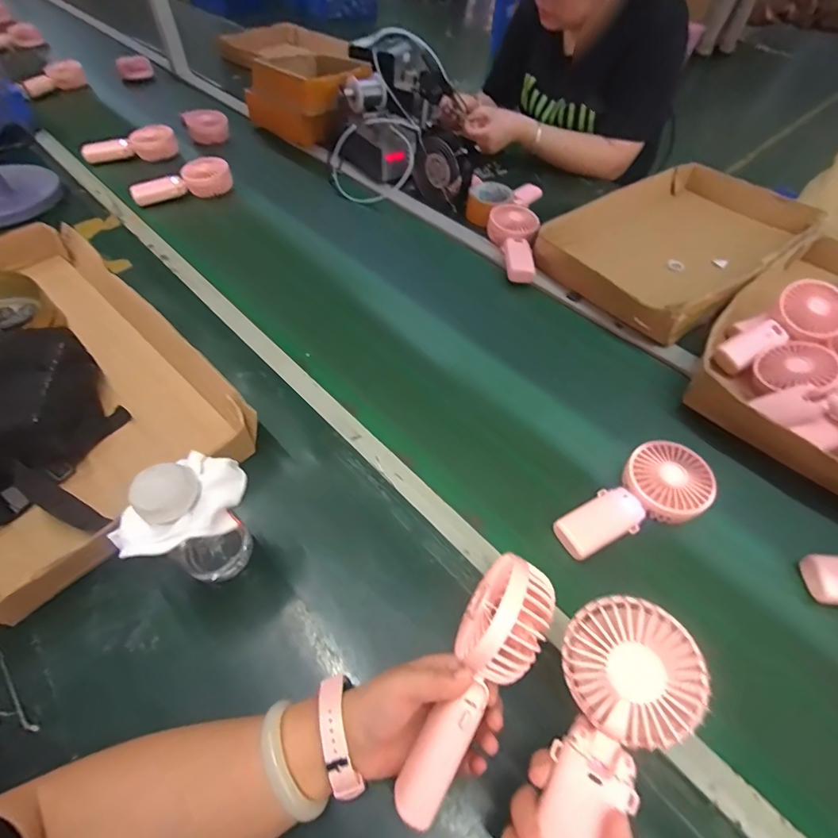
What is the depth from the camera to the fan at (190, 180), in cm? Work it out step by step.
Edges: (129, 187), (231, 174)
Actual size parallel to the image plane ≈ 20.5 cm
Apparent size = √((231 - 129)² + (187 - 174)²) = 103 px
Focal length ≈ 450 px
Distance from the camera = focal length × actual size / apparent size = 450 × 20.5 / 103 = 89.6 cm
